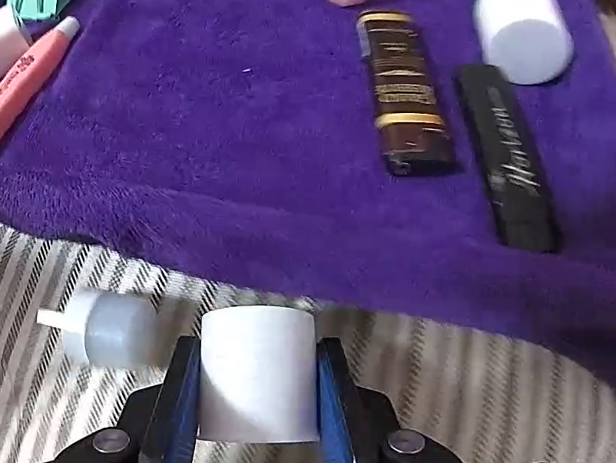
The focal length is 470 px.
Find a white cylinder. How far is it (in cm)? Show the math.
Position in the image: (259, 351)
Edges: (201, 374), (316, 374)
Span in the image = 316 - 201 = 115 px
Actual span ≈ 2.6 cm
Distance = focal length * actual span / span in the image = 470 * 2.6 / 115 = 10.6 cm
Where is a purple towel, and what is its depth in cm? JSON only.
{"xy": [203, 136], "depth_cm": 16.7}
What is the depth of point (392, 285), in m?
0.109
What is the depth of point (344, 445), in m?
0.078
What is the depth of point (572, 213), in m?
0.129
